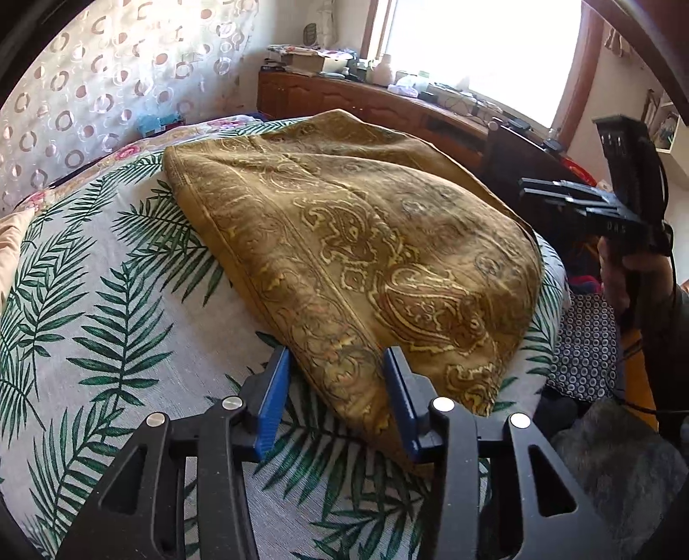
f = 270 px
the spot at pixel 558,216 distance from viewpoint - 58.9 cm
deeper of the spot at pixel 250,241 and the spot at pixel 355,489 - the spot at pixel 250,241
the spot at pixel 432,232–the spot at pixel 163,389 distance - 17.9 cm
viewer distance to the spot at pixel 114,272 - 13.7 cm
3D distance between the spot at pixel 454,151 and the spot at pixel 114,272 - 130.8 cm
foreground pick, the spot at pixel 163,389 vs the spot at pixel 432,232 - the spot at pixel 163,389
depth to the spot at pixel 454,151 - 103.7 cm
